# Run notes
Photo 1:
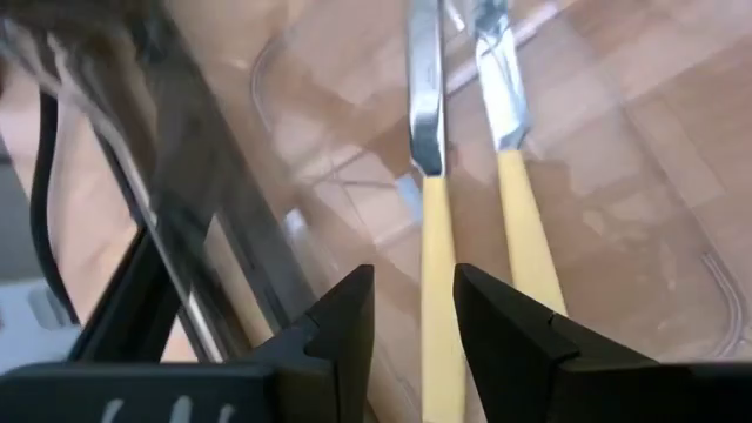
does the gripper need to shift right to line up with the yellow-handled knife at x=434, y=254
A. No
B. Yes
B
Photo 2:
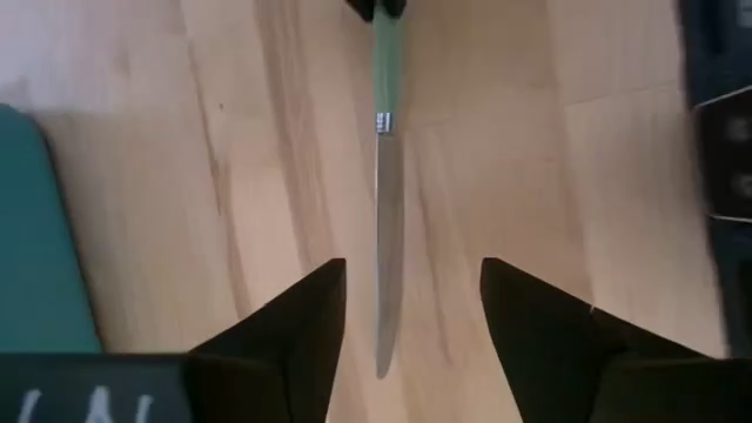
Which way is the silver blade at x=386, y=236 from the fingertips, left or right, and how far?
left: 0.6 centimetres
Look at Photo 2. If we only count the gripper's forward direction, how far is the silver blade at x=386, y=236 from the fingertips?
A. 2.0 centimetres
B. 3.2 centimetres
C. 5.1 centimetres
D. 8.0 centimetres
D
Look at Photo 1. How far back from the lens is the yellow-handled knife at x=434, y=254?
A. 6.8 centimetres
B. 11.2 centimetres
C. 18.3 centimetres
C
